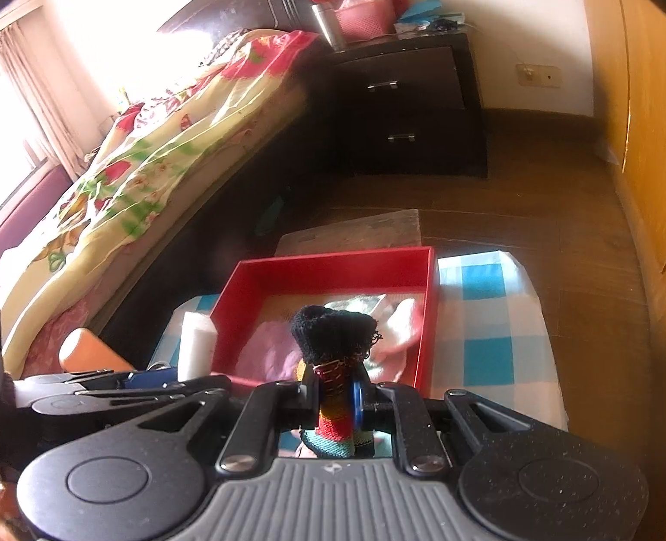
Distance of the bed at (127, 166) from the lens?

Its depth is about 747 mm.

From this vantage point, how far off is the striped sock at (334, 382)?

113 mm from the camera.

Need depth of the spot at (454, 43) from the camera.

Roughly 650 mm.

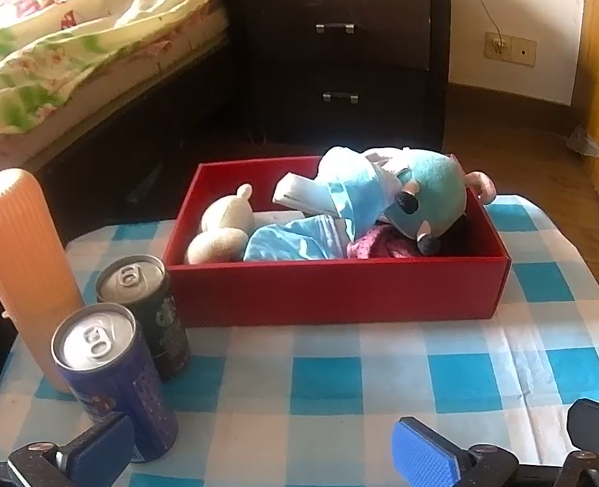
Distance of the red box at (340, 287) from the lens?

Its depth is about 356 mm.

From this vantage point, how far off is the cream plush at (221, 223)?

386 mm from the camera.

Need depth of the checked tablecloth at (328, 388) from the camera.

Roughly 333 mm.

